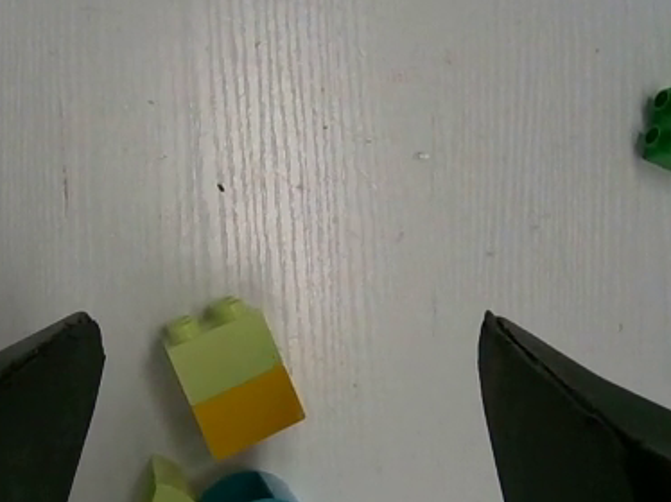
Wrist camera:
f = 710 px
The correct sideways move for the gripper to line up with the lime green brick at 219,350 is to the left.
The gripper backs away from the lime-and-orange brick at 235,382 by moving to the right.
